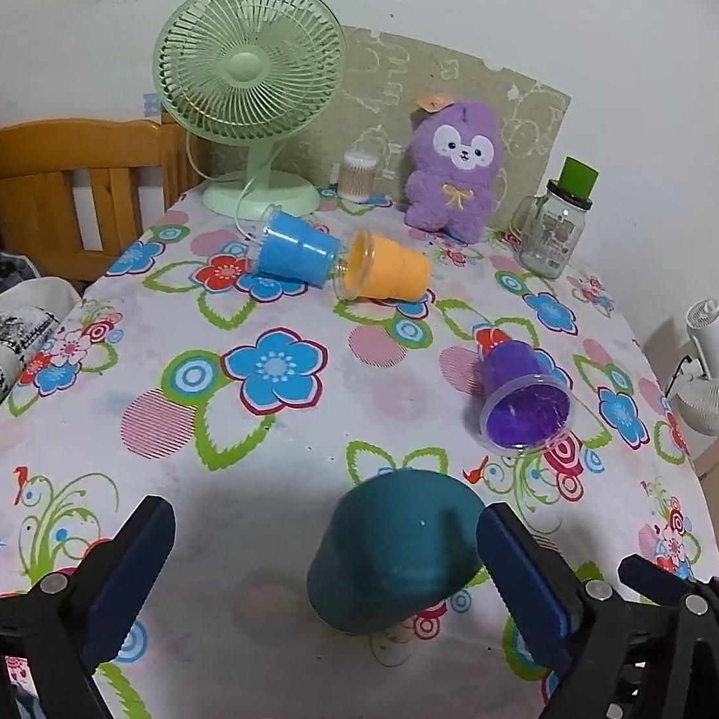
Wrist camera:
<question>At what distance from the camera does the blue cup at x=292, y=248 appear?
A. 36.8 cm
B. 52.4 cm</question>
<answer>A</answer>
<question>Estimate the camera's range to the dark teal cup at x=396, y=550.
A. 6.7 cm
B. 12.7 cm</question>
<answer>B</answer>
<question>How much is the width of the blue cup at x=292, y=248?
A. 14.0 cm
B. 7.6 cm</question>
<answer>B</answer>
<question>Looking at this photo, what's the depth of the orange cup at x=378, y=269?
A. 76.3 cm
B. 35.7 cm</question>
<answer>B</answer>
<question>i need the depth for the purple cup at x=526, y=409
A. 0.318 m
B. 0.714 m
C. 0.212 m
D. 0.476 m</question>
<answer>A</answer>
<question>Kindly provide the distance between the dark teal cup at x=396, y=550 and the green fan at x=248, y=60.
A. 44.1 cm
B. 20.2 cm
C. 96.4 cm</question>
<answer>A</answer>
